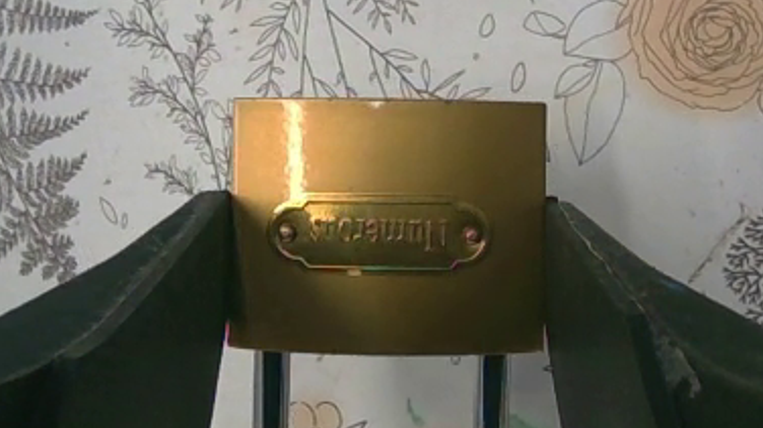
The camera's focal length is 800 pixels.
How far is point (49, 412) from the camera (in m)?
0.066
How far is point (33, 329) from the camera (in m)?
0.085
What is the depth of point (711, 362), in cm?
7.5
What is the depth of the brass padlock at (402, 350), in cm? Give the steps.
Real span ≈ 5.0 cm
Edges: (240, 348), (526, 352)
Span in the image = √((526 - 240)² + (352 - 348)²) = 286 px
Distance = focal length · real span / span in the image = 800 · 5.0 / 286 = 14.0 cm
